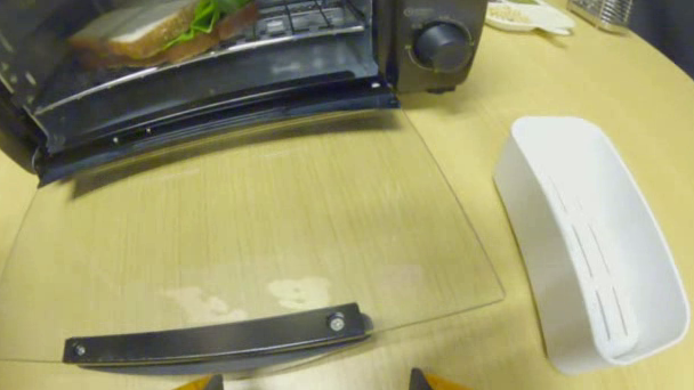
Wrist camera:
Q1. Tell me how far into the scene the point at <176, 356> sits, measured from the camera. [mm]
A1. approximately 141 millimeters

Q2. Tell me how far into the scene the black toaster oven seen at <218, 25> sits, measured from the camera. [mm]
A2. approximately 205 millimeters

Q3. Tell me how far into the scene the small dish seen at <533, 14> sits, measured from the camera. [mm]
A3. approximately 410 millimeters

Q4. Tell me how far into the scene the point at <236, 234> sits, measured from the camera. [mm]
A4. approximately 213 millimeters

Q5. Tell me how far into the scene the black door handle seen at <218, 338> sits, measured from the camera. [mm]
A5. approximately 147 millimeters

Q6. Tell me how far into the scene the empty white tray seen at <594, 246> sits, measured from the camera. [mm]
A6. approximately 167 millimeters

Q7. the depth at the sandwich seen at <168, 25> in mm?
A7. approximately 183 millimeters

Q8. depth check: the point at <42, 339> beyond the point at <479, 146>?
A8. no

